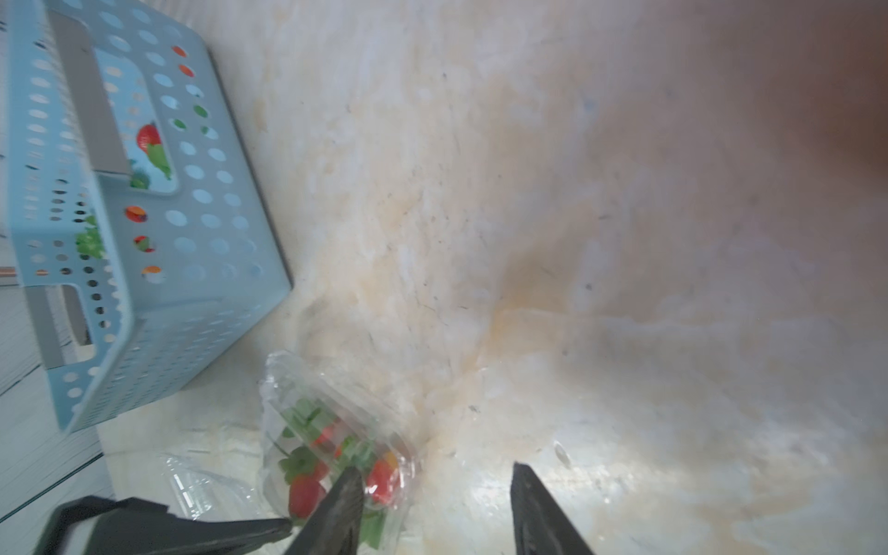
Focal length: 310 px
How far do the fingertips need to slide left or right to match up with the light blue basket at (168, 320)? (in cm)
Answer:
It's 13.4 cm left.
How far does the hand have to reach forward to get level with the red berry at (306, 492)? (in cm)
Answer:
Roughly 4.3 cm.
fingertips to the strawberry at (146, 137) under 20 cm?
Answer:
Nope.
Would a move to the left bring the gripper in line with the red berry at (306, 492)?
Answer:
Yep.
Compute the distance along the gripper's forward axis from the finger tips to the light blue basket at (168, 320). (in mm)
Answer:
Approximately 66 mm.
